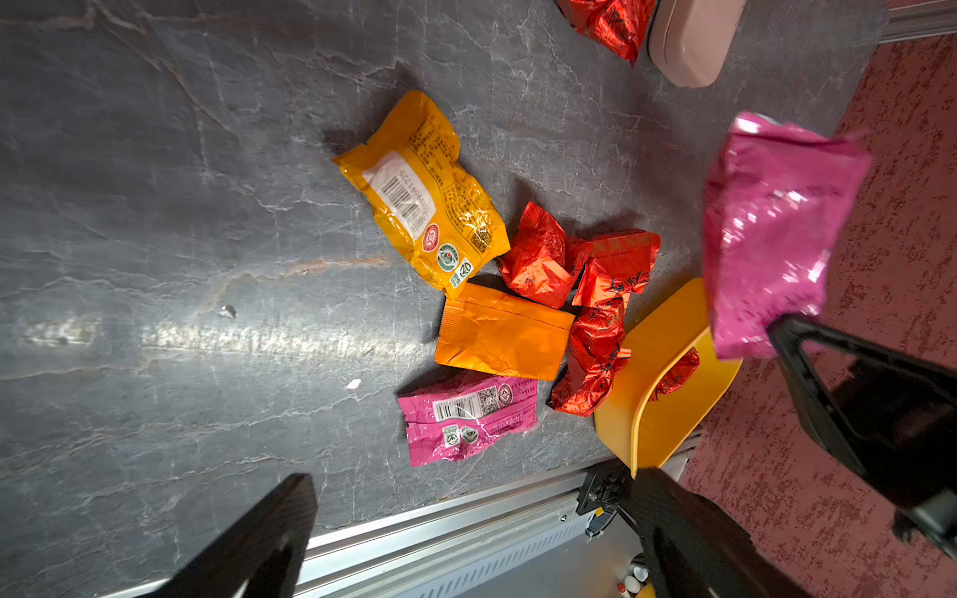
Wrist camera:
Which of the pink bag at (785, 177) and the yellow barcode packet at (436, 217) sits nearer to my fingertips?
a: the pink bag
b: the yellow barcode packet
b
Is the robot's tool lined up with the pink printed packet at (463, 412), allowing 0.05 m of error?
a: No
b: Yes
a
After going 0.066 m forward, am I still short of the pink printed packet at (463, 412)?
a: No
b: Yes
b
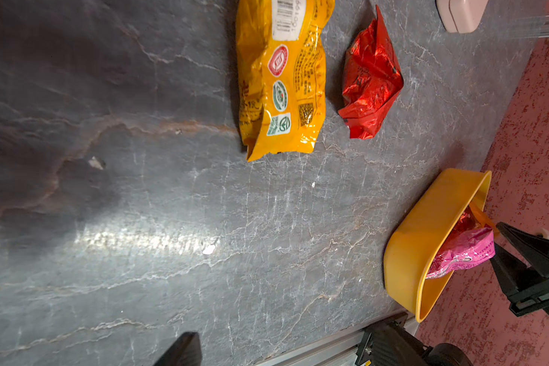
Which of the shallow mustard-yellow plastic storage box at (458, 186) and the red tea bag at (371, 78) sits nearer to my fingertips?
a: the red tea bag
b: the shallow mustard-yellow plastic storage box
a
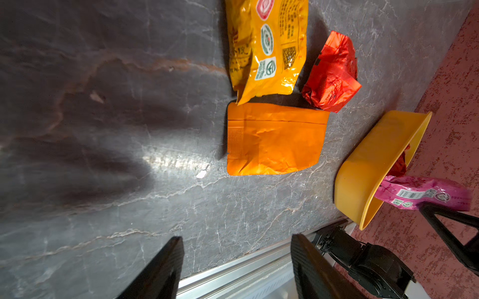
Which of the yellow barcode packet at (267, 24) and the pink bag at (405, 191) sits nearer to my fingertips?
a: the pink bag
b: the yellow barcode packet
b
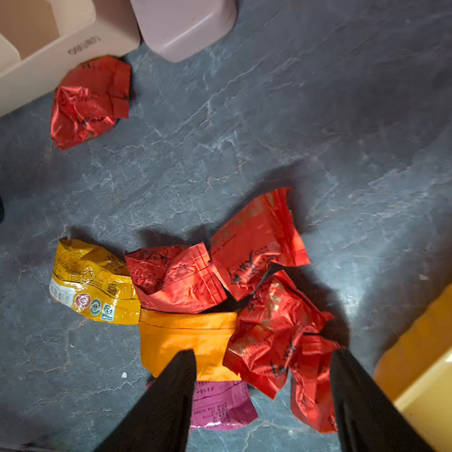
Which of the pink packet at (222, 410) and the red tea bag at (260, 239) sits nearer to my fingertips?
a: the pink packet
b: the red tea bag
b
